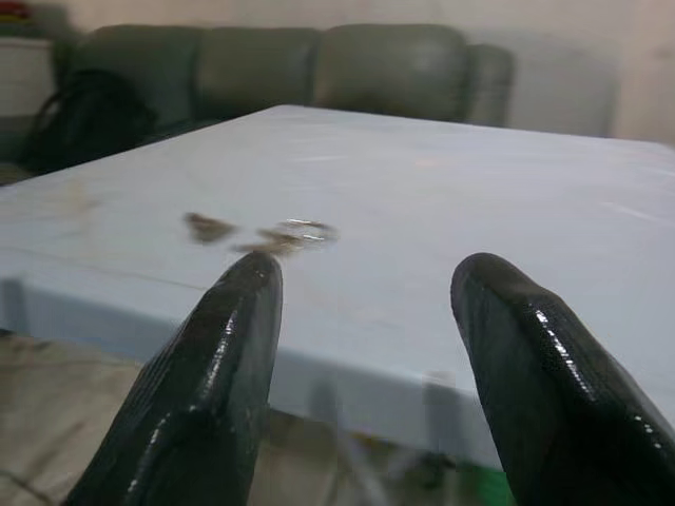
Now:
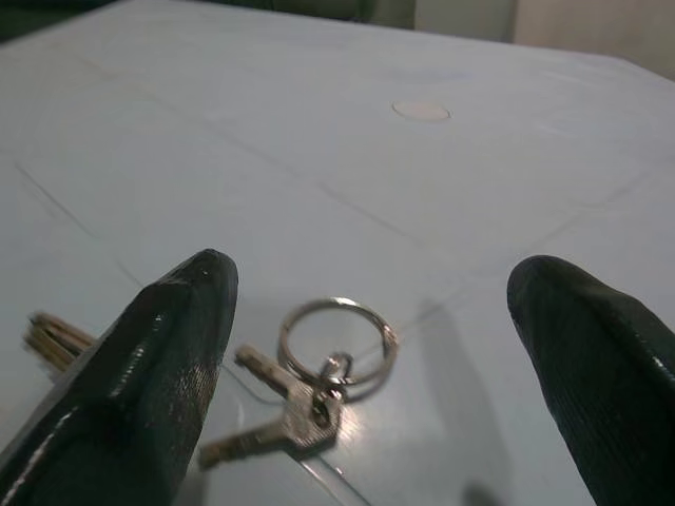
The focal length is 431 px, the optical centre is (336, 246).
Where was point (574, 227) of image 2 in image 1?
[480, 216]
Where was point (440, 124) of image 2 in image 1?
[441, 172]
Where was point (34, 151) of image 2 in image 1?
[200, 168]
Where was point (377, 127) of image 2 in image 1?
[395, 170]
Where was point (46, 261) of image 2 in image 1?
[194, 200]
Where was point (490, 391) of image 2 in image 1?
[361, 252]
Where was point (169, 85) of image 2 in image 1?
[279, 147]
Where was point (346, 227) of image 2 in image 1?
[338, 204]
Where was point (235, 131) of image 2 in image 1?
[305, 167]
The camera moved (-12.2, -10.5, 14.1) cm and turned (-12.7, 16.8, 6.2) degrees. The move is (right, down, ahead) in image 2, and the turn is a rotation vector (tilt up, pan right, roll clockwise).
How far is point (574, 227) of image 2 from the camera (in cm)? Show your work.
Same point in image 1: (480, 216)
Lens distortion: small
Corrected for the turn = (480, 216) rotated by (12.7, -16.8, -6.2) degrees = (342, 112)
Disparity in x = 342 - 574 = -232 px
Pixels from centre = 342 - 336 = 6 px
Depth = (focal length * move right - pixels from centre * move ahead) / disparity = (431 * (-12.2) - 6 * 14.1) / (-232) = (-5258.2 - 84.6) / (-232) = -5342.8 / (-232) = 23.0 cm
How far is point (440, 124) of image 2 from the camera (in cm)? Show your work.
Same point in image 1: (441, 172)
Lens distortion: small
Corrected for the turn = (441, 172) rotated by (12.7, -16.8, -6.2) degrees = (301, 66)
Disparity in x = 301 - 440 = -139 px
Pixels from centre = 301 - 336 = -35 px
Depth = (focal length * move right - pixels from centre * move ahead) / disparity = (431 * (-12.2) - (-35) * 14.1) / (-139) = (-5258.2 - (-493.5)) / (-139) = -4764.7 / (-139) = 34.3 cm
